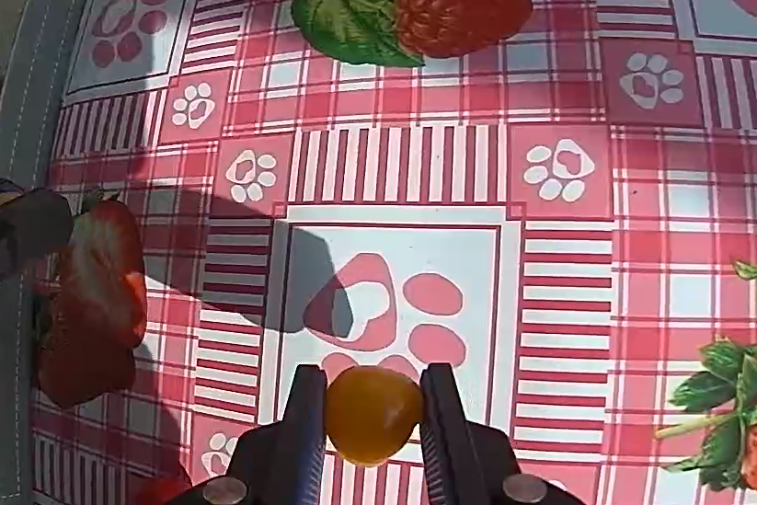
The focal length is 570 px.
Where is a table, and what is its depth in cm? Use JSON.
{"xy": [614, 129], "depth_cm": 14.9}
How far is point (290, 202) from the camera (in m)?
0.179
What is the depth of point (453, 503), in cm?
7.6
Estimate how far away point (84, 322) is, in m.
0.201
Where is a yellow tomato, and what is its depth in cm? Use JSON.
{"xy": [372, 414], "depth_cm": 11.0}
